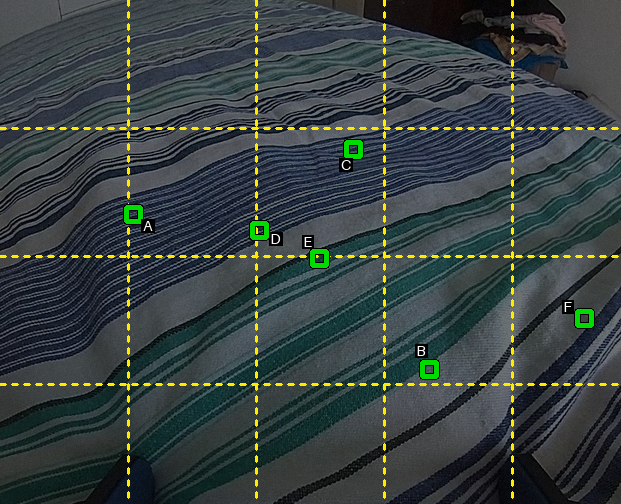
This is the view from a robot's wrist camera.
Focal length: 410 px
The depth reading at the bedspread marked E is 126 mm.
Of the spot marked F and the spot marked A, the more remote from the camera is the spot marked A.
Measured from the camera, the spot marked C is 177 mm away.
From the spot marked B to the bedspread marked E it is 49 mm.
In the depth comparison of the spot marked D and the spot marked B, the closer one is the spot marked B.
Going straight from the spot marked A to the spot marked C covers 96 mm.
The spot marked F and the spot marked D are 111 mm apart.
